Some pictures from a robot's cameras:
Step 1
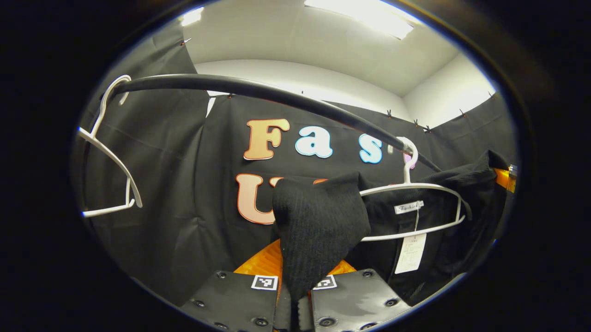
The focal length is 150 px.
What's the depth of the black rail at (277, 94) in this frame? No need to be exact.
12 centimeters
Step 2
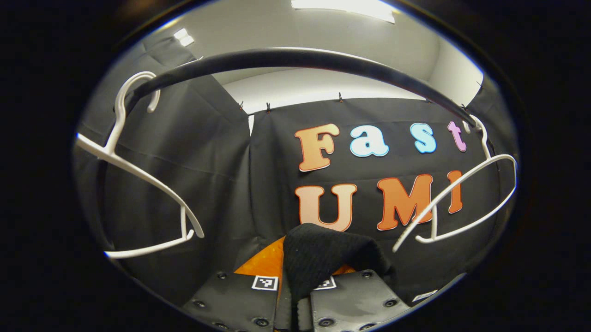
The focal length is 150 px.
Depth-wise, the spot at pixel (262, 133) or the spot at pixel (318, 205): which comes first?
the spot at pixel (318, 205)
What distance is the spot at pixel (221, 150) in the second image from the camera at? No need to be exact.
71 centimeters
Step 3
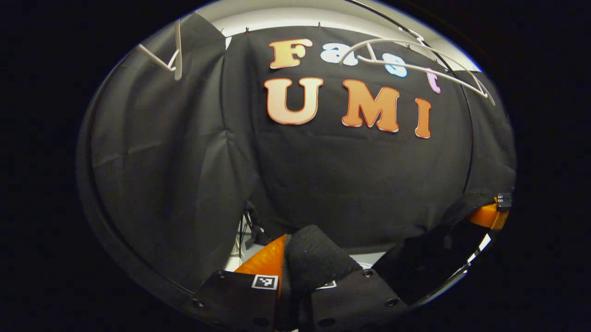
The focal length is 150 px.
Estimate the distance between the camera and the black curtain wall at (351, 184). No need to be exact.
79 centimeters
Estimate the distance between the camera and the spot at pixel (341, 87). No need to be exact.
66 centimeters
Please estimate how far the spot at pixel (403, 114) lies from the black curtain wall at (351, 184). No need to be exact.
58 centimeters
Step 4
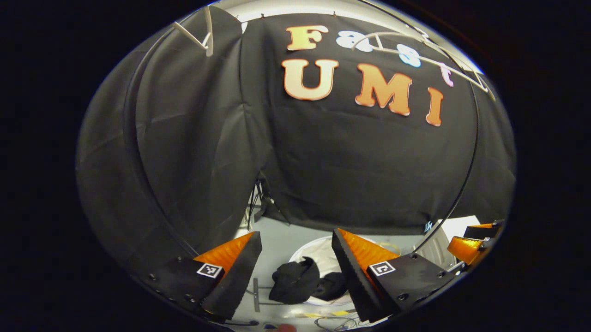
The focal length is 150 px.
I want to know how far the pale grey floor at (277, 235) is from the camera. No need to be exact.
99 centimeters
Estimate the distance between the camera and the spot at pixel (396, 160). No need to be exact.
74 centimeters
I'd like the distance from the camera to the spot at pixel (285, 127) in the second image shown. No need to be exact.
96 centimeters
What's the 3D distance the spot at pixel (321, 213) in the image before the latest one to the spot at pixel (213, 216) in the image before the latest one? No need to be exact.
65 centimeters
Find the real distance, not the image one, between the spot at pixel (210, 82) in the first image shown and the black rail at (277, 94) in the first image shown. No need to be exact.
7 centimeters
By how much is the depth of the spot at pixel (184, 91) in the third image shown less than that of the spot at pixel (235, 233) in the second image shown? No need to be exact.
21 centimeters
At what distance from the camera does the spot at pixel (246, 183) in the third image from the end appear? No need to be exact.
84 centimeters
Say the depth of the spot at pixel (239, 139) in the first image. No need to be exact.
86 centimeters
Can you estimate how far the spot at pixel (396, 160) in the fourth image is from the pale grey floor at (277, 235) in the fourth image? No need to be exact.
100 centimeters
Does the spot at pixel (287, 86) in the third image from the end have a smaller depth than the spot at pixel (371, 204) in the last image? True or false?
false
